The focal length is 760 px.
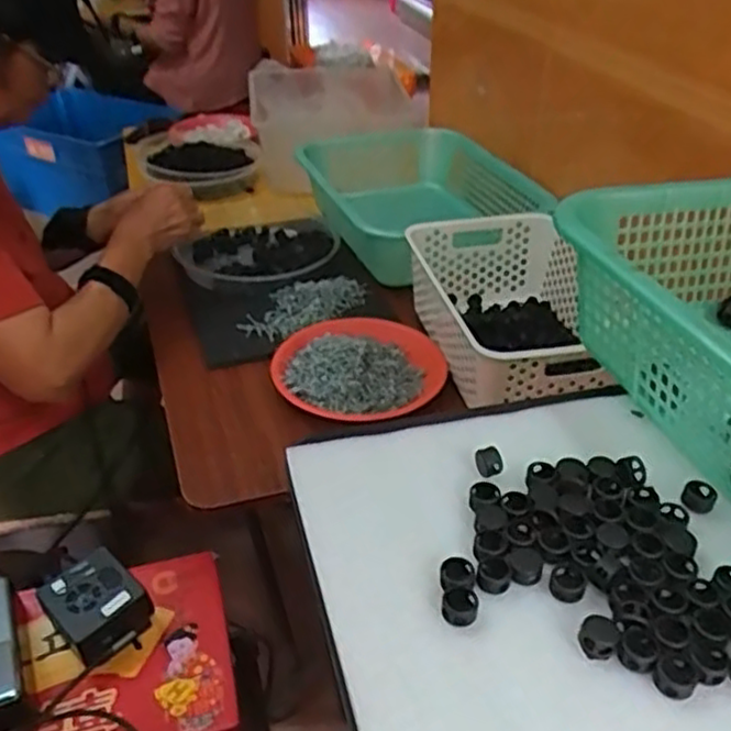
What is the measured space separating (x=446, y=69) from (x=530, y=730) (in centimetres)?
140.8

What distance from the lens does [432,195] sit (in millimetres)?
1391

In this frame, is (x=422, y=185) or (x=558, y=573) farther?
(x=422, y=185)

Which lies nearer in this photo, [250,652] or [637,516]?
[637,516]

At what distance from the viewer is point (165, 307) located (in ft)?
3.537

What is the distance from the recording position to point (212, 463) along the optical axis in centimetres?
77.9

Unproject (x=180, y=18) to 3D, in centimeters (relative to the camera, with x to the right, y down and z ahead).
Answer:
(-57.2, -107.5, 235.7)

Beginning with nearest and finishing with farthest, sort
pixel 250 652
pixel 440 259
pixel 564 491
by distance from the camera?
pixel 564 491
pixel 250 652
pixel 440 259

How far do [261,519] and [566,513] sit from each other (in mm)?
931

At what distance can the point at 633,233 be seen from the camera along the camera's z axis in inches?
21.75

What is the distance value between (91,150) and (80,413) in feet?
5.172

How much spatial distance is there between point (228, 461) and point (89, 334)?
0.210 m

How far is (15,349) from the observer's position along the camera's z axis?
31.50 inches

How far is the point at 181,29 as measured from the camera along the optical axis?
2410 mm

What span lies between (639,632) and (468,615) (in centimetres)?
7.6

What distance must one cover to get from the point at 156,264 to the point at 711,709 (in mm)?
905

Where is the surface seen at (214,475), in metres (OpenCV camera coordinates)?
(-0.152, 0.111, 0.766)

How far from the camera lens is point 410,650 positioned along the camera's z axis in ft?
1.138

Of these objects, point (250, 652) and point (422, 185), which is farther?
point (422, 185)

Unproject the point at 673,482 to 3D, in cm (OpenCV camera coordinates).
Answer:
(17.2, 6.5, 42.5)

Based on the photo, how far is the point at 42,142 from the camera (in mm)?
2393

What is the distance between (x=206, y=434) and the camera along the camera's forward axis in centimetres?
80.8

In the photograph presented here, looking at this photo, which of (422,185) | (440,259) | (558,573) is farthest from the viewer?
(422,185)
